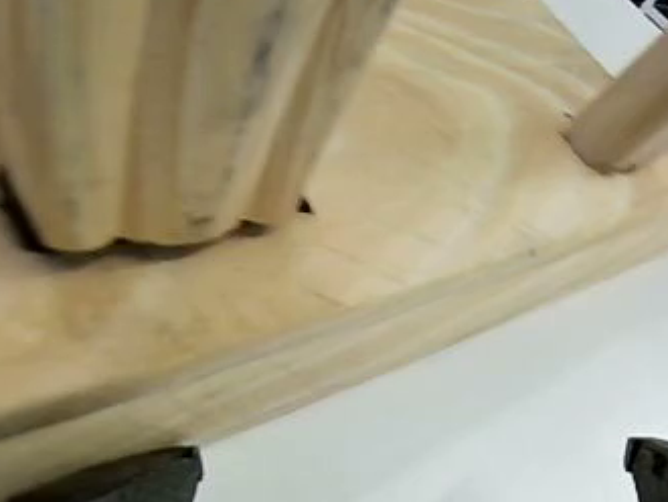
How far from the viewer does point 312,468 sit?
0.116 meters

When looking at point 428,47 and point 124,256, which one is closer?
point 124,256

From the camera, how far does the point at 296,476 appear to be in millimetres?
114

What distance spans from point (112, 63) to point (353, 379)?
73 millimetres

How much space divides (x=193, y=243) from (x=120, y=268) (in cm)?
1.1

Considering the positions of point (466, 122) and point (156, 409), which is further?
point (466, 122)

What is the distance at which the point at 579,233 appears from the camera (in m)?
0.154

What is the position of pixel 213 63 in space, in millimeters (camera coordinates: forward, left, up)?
(77, 13, 20)

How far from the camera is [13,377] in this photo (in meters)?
0.076

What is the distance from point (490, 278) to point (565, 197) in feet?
0.145

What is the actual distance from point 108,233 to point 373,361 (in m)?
0.057

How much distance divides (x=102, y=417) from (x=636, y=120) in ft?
0.509

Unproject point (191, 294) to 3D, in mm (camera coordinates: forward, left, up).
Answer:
(91, 20, -7)

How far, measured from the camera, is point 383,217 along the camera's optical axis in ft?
0.399

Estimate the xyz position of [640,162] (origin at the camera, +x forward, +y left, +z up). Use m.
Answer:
(0.192, -0.096, 0.029)

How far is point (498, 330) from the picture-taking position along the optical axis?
162mm

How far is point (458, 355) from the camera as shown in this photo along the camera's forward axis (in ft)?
0.491

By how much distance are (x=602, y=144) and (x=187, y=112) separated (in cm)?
13.7

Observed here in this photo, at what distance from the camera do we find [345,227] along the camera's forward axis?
0.378ft

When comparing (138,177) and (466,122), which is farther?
(466,122)

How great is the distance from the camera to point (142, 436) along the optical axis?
0.295 feet
